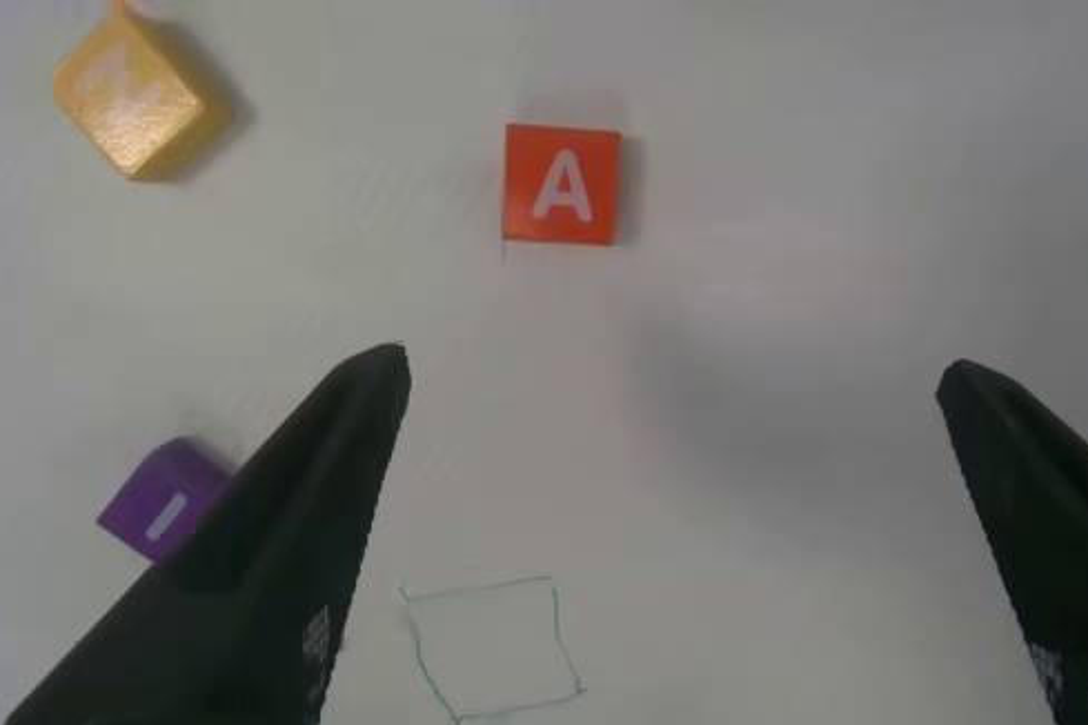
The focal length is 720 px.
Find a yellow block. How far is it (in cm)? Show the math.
Pixel: (136, 96)
Opposite edges: (96, 141), (181, 56)
Apparent size = sqrt((181 - 96)**2 + (141 - 56)**2) = 120 px
Actual size ~ 3.1 cm
Distance = focal length * actual size / apparent size = 720 * 3.1 / 120 = 18.6 cm
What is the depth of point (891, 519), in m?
0.237
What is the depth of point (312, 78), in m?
0.195
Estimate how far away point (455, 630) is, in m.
0.239
